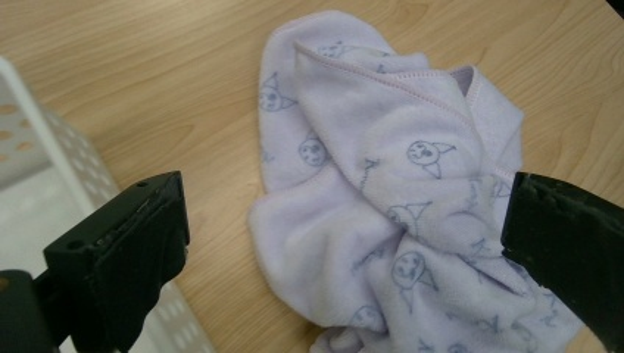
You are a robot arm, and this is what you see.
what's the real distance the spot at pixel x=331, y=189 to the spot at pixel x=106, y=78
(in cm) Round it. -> Roughly 18 centimeters
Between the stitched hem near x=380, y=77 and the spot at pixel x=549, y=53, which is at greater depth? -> The spot at pixel x=549, y=53
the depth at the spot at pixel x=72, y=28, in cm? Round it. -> Roughly 24 centimeters
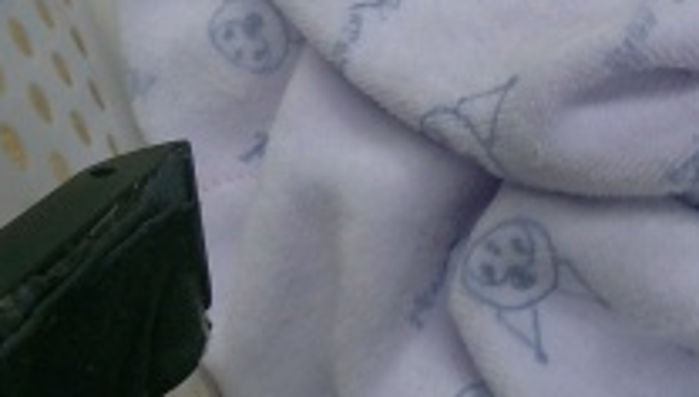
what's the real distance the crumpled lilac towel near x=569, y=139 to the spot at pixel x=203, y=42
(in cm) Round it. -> Roughly 10 centimeters
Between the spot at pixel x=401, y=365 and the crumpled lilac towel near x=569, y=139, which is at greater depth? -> The spot at pixel x=401, y=365
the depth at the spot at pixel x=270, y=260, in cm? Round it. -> Roughly 16 centimeters
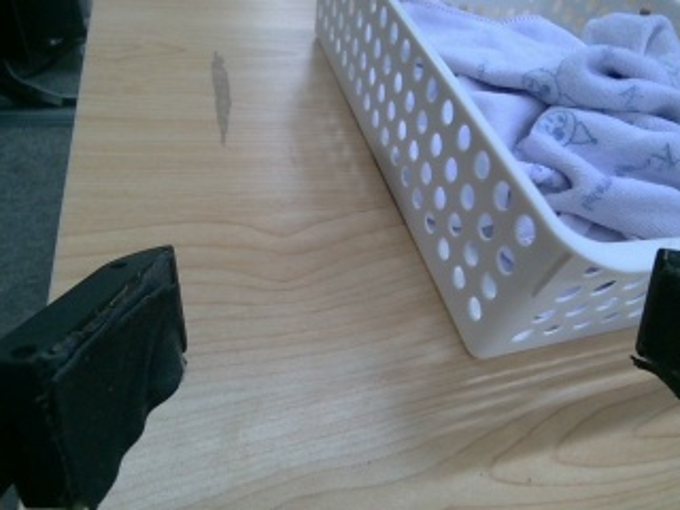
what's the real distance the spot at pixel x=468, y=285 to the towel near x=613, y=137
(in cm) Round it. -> Roughly 10 centimeters
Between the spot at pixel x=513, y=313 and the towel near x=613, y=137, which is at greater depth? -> The towel near x=613, y=137
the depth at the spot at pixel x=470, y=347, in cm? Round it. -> Roughly 18 centimeters
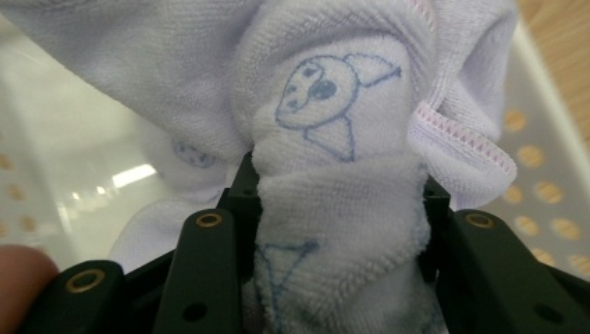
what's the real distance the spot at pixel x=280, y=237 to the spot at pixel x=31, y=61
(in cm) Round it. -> Roughly 18 centimeters
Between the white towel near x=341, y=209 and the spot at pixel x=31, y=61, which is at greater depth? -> The spot at pixel x=31, y=61
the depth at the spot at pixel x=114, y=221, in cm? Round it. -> Roughly 16 centimeters
